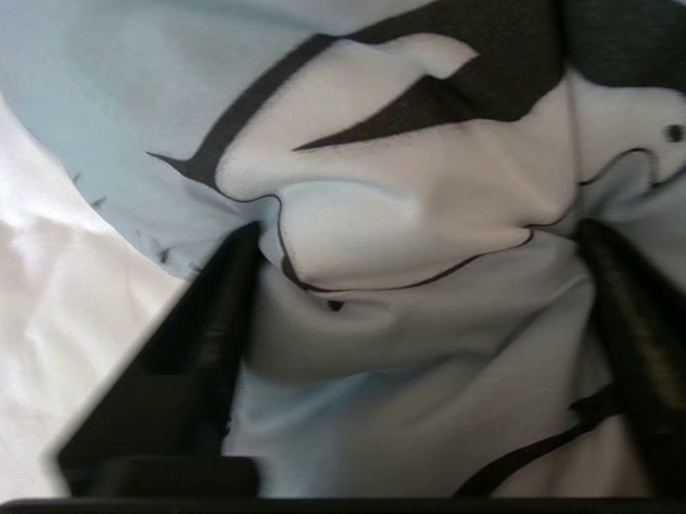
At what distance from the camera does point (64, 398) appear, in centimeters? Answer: 24.9 cm
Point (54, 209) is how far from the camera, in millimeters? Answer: 260 mm
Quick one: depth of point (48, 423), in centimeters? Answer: 25.0 cm
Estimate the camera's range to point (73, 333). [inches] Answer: 9.9 in
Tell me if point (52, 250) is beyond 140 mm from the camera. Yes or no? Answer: Yes
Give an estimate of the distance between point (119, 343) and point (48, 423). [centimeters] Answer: 5.7 cm
